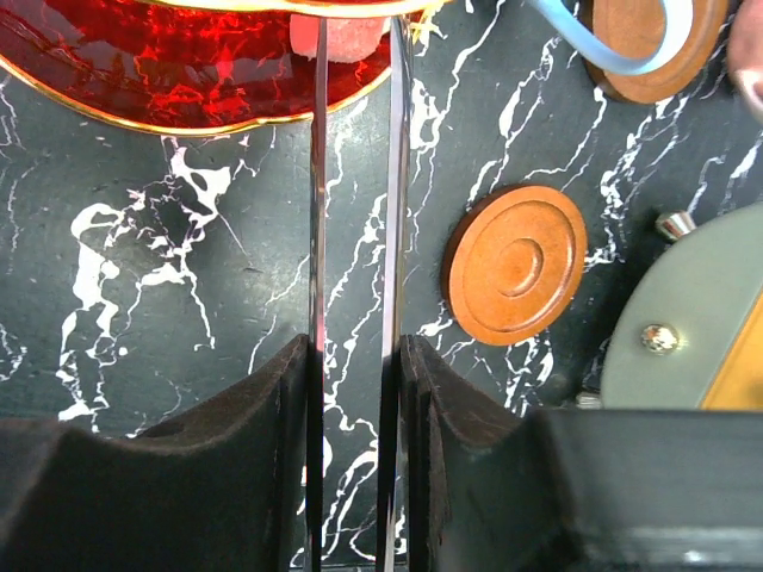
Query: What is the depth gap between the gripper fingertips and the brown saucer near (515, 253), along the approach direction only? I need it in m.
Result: 0.131
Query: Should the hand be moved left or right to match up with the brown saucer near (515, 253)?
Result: right
